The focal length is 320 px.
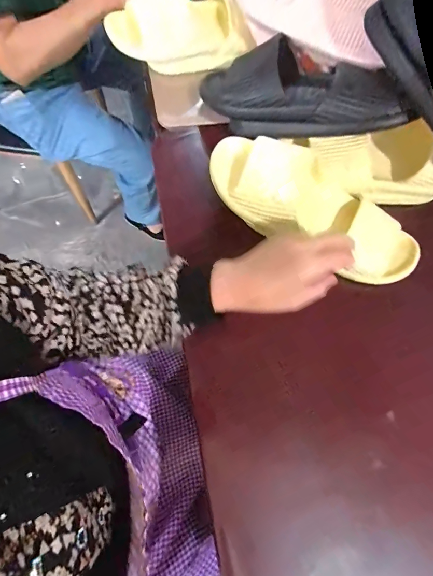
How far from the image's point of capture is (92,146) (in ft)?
2.836

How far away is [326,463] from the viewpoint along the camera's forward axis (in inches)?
17.29

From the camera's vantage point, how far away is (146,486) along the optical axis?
1.510 ft

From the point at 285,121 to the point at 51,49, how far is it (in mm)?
483

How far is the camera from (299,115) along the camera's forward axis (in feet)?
1.462

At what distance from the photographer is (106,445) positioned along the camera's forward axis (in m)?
0.356

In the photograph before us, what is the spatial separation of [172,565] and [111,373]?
0.293m

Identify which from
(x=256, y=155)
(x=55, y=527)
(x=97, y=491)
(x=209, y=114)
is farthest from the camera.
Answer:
(x=209, y=114)

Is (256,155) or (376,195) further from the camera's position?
(376,195)

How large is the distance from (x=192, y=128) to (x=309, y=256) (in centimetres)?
32.3

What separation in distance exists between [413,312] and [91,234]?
118.1 centimetres

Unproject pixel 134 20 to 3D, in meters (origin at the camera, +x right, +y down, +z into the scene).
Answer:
(-0.134, -0.435, 0.521)

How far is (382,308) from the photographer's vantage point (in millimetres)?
498

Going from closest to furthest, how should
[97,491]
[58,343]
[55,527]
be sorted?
[55,527] → [97,491] → [58,343]

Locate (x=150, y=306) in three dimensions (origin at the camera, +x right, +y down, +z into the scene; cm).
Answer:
(-7.0, 2.0, 34.0)

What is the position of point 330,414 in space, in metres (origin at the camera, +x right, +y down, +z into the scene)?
(0.170, 0.189, 0.479)

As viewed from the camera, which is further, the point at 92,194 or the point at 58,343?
the point at 92,194

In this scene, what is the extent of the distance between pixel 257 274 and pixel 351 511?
0.315 meters

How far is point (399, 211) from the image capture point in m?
0.505

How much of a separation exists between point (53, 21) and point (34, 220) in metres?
0.831

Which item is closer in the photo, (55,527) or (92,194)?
(55,527)

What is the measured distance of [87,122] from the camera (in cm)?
84.8

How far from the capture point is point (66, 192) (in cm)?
130.9
